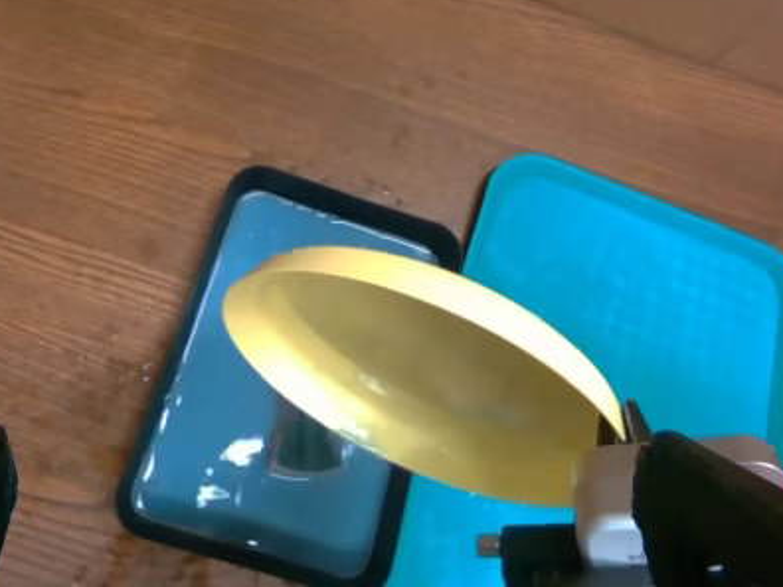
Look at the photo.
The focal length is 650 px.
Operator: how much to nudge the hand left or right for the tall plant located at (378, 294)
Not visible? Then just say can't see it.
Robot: can't see it
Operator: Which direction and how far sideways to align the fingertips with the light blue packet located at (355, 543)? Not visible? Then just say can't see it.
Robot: can't see it
